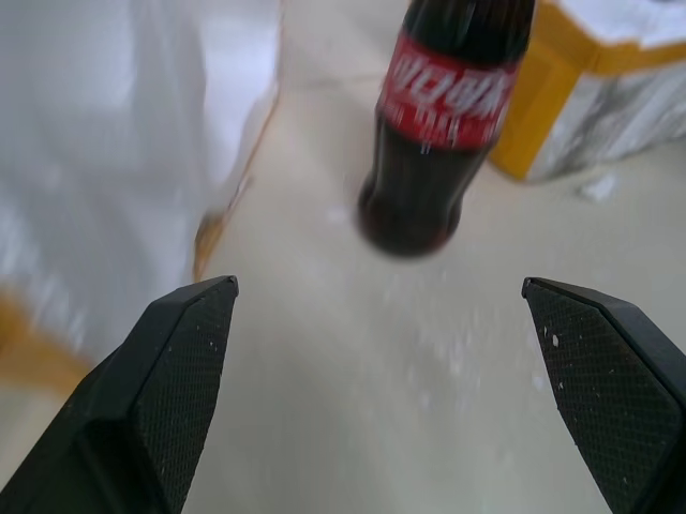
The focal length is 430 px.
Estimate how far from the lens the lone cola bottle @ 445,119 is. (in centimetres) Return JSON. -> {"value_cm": 16.4}
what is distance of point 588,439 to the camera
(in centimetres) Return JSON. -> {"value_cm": 7.7}
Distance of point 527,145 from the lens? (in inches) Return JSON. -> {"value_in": 10.2}
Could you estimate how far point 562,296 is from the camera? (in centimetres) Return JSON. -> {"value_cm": 8.7}
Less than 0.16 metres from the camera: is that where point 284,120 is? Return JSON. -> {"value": false}
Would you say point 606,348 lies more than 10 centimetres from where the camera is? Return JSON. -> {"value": false}
